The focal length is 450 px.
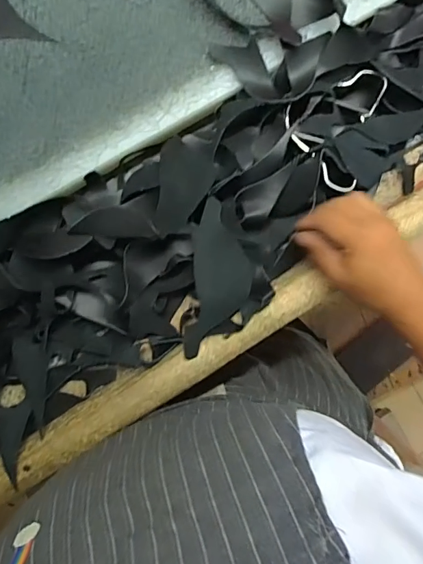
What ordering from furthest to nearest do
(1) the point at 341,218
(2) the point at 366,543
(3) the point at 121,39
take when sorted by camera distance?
(3) the point at 121,39, (1) the point at 341,218, (2) the point at 366,543

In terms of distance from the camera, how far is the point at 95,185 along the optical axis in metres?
0.473

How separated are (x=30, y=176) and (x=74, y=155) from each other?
47mm

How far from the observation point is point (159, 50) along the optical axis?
453 millimetres

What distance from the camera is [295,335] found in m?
0.681

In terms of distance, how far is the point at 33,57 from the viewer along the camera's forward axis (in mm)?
443

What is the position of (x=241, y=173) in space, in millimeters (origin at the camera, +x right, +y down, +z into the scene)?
(31, -111, 459)

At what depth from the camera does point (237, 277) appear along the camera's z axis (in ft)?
1.469

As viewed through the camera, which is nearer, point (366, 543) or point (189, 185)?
point (366, 543)

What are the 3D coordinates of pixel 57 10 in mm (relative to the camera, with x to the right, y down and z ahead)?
(-152, -268, 443)

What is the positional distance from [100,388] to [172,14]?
388mm

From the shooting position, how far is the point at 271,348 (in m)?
0.589

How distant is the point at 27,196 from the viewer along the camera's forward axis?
440mm

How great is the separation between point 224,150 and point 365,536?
370mm

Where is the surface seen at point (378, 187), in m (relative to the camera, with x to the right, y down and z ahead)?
(0.184, -0.105, 0.495)

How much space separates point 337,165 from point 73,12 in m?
0.304

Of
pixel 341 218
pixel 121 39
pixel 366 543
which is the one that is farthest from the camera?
pixel 121 39

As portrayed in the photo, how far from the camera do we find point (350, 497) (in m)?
0.215

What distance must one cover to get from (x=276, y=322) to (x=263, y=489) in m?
0.228

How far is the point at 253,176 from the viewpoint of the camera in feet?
1.497

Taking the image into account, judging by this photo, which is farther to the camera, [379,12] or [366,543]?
[379,12]

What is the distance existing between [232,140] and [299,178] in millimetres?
81
